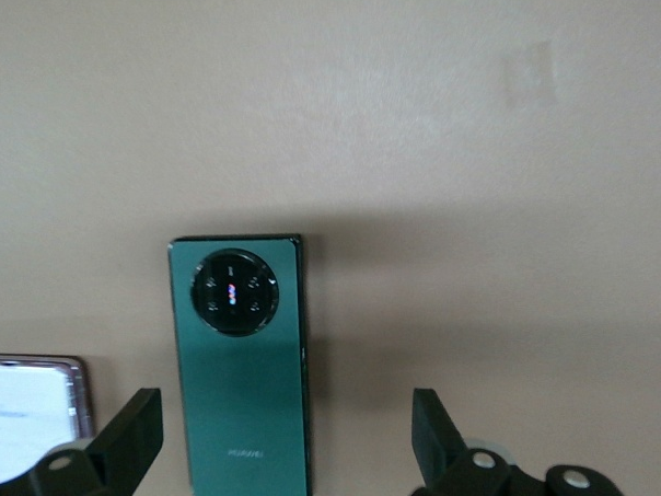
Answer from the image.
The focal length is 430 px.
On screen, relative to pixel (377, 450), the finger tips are higher.
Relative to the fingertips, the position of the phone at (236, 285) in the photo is higher.
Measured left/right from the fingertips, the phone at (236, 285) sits 1 inch to the left.
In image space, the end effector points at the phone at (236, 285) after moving up.
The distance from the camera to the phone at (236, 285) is 9 inches.
